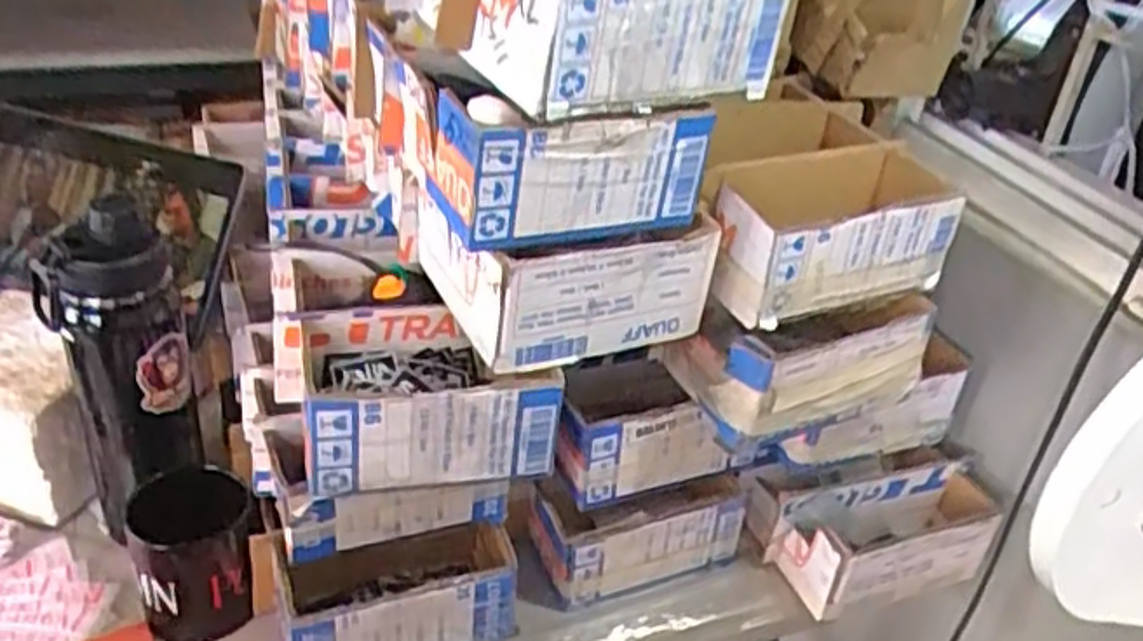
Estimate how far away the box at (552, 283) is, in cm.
63.1
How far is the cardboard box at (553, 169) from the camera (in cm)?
57.0
